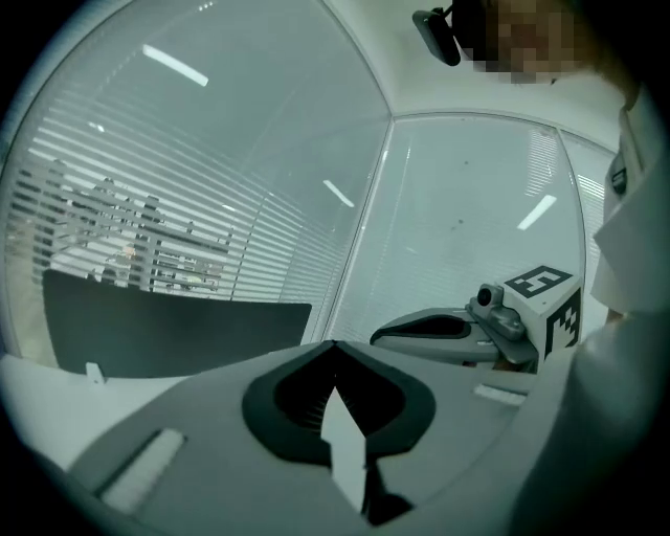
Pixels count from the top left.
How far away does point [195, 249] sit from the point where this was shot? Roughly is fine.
12 inches.

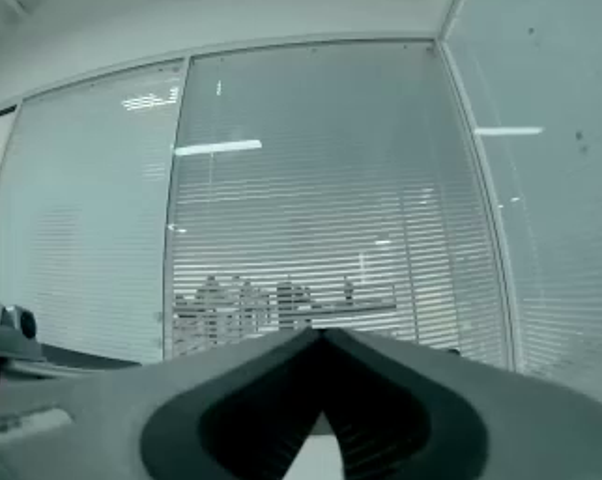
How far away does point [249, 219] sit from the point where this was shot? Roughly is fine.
41 inches.

